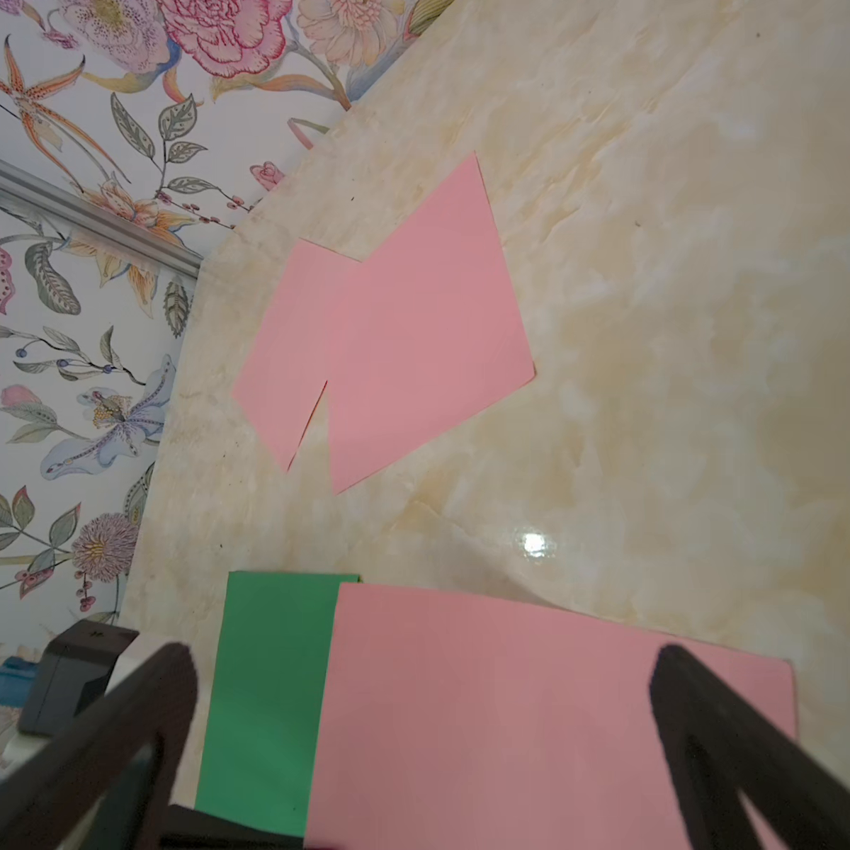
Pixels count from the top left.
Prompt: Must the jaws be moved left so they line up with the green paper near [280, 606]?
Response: yep

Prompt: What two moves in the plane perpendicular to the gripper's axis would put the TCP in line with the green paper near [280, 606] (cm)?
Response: left by 12 cm / down by 21 cm

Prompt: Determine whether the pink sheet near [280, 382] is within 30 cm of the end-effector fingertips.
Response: nope

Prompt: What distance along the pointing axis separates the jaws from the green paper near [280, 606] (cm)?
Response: 21 cm

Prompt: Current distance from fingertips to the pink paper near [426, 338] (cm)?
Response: 26 cm

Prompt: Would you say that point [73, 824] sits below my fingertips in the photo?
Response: yep

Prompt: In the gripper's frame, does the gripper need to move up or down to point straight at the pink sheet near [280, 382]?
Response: down

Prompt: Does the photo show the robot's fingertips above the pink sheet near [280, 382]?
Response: nope

